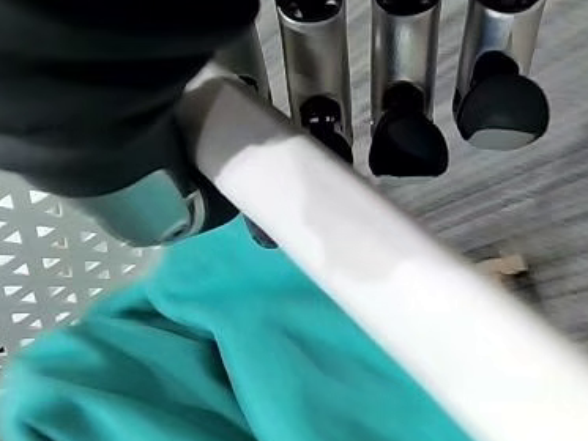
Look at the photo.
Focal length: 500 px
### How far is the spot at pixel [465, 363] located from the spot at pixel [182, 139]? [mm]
about 65 millimeters

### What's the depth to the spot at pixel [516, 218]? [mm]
about 664 millimeters

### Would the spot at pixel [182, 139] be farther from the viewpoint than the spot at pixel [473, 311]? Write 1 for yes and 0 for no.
1

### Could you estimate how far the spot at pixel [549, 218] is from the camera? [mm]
about 628 millimeters

